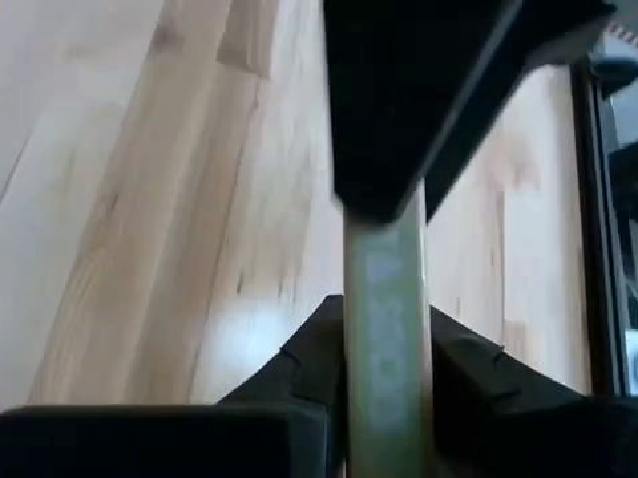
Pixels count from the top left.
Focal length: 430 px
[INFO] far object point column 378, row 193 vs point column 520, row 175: point column 520, row 175
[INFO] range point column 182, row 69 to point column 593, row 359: 39.6 centimetres
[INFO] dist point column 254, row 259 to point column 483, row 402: 22.6 centimetres
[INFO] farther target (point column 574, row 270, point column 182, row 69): point column 574, row 270
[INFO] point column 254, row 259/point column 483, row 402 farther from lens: point column 254, row 259
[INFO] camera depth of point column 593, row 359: 35.4 centimetres
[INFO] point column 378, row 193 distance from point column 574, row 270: 37.6 centimetres
